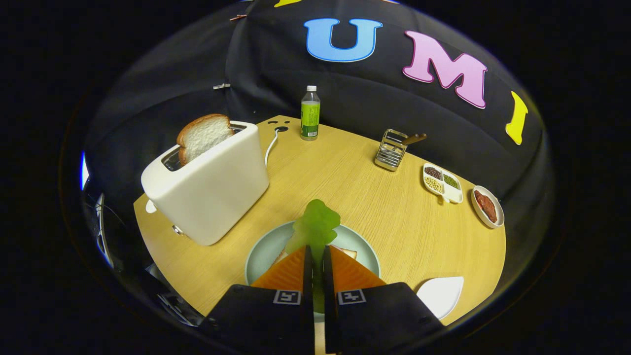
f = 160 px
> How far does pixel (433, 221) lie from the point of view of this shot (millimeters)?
Maybe 311 mm.
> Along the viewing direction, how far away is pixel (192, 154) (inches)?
Roughly 6.4 in.
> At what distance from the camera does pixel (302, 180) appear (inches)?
Somewhere near 15.5 in.
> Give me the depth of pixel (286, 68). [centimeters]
55.3 cm from the camera.
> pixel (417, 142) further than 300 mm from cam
yes
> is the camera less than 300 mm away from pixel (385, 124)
no
